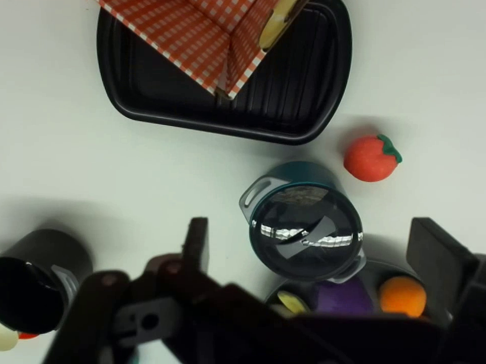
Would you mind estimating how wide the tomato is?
About 5.2 centimetres.
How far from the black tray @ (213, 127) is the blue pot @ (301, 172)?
About 10.8 centimetres.
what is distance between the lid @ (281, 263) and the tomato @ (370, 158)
About 14.3 centimetres.
